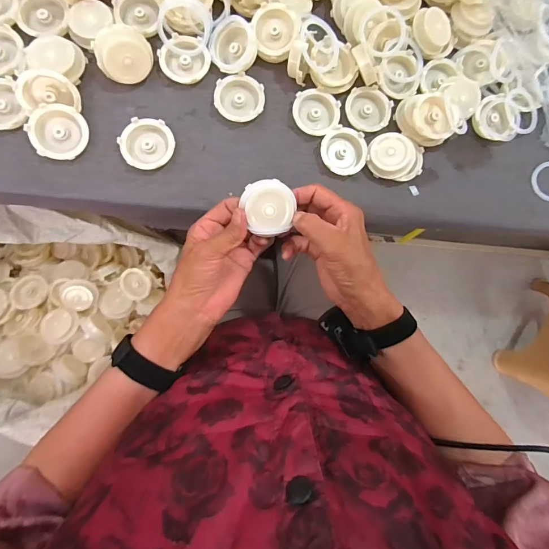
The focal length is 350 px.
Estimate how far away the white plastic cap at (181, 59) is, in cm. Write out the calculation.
Edge pixels: (158, 59), (211, 59)
Physical size: about 6.4 cm
Apparent size = 211 - 158 = 53 px
Distance = focal length * physical size / apparent size = 350 * 6.4 / 53 = 42.3 cm
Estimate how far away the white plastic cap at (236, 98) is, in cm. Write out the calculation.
Edge pixels: (213, 99), (265, 99)
Physical size: about 6.3 cm
Apparent size = 265 - 213 = 52 px
Distance = focal length * physical size / apparent size = 350 * 6.3 / 52 = 42.4 cm
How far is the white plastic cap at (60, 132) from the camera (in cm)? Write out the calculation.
Edge pixels: (24, 130), (89, 130)
Physical size: about 7.3 cm
Apparent size = 89 - 24 = 65 px
Distance = focal length * physical size / apparent size = 350 * 7.3 / 65 = 39.3 cm
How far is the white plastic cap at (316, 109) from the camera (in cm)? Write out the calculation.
Edge pixels: (292, 112), (340, 112)
Physical size: about 6.0 cm
Apparent size = 340 - 292 = 48 px
Distance = focal length * physical size / apparent size = 350 * 6.0 / 48 = 43.8 cm
